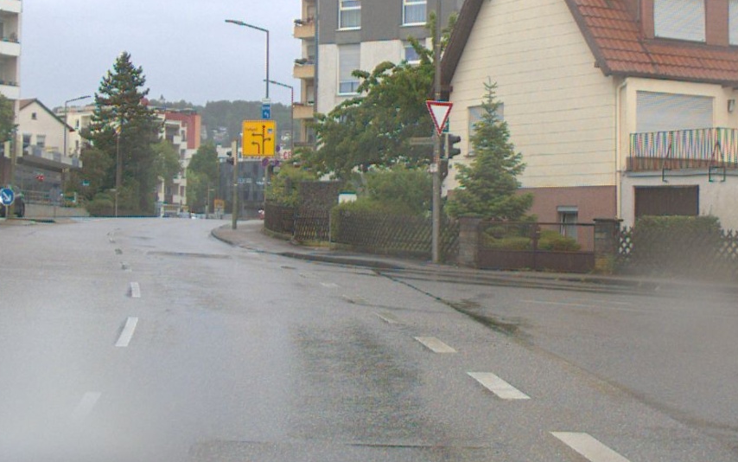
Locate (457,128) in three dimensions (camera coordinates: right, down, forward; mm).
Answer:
(2471, -2719, 38720)

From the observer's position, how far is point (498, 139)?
3239 centimetres

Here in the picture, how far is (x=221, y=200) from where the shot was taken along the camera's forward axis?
62666mm

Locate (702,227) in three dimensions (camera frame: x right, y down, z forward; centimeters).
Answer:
(659, -5, 2765)

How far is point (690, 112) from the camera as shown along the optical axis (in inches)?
1328

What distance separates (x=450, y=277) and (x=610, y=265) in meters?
3.85

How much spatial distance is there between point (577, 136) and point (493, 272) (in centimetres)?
667

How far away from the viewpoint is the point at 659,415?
10.3 m

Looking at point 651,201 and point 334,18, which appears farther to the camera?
point 334,18

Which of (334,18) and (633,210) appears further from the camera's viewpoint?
(334,18)

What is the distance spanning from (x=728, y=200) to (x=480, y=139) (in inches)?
230

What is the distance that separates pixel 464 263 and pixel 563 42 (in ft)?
21.9

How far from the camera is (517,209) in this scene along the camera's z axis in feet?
105

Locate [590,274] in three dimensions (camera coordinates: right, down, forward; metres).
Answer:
(4.42, 0.82, 27.83)

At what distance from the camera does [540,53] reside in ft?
116

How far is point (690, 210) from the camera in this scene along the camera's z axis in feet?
101

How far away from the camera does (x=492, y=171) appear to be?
105 feet

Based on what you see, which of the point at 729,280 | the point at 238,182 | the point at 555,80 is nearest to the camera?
the point at 729,280

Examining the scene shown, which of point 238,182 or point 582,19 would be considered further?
point 238,182

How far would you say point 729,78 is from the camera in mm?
34190

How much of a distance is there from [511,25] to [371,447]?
28.9 meters

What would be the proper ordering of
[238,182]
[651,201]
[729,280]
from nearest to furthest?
[729,280] → [651,201] → [238,182]

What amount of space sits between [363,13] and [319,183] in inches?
540
